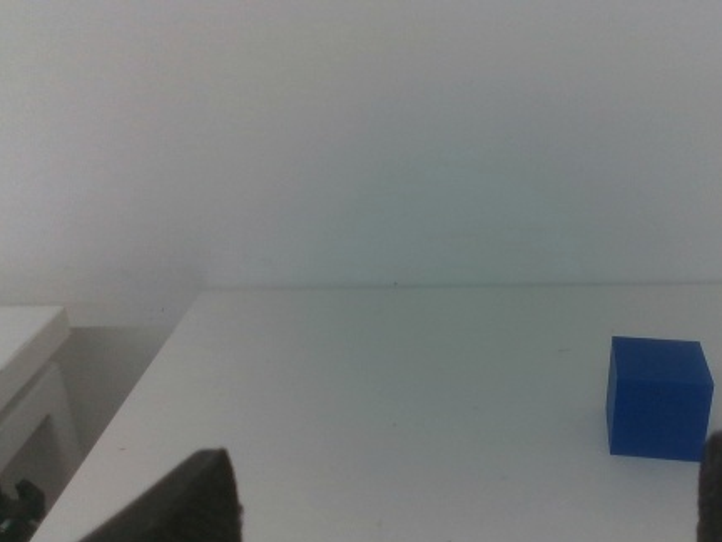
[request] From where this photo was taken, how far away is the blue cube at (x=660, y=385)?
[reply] Approximately 40.6 cm.
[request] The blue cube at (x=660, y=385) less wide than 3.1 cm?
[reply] No.
